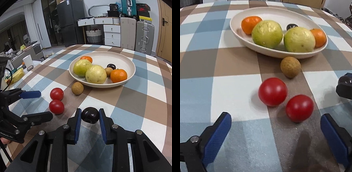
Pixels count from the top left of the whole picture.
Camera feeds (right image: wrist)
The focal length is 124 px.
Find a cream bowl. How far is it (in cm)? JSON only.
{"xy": [279, 51], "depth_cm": 16.5}
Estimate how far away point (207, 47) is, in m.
0.188
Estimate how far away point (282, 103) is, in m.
0.148
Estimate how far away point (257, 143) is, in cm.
11.3
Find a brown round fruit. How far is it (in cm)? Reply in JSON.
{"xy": [290, 67], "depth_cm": 15.9}
